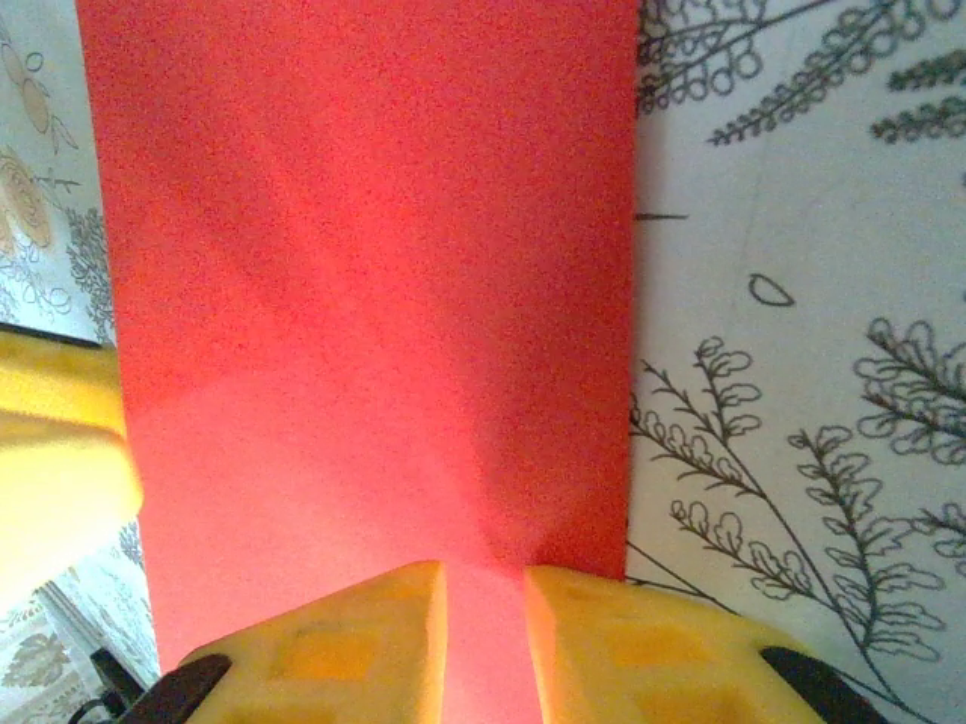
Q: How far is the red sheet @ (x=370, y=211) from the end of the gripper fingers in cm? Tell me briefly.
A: 6 centimetres.
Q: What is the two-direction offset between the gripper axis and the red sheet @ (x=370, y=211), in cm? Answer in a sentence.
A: Move 2 centimetres left and 6 centimetres up.
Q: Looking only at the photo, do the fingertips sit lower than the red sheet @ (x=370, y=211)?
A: Yes.
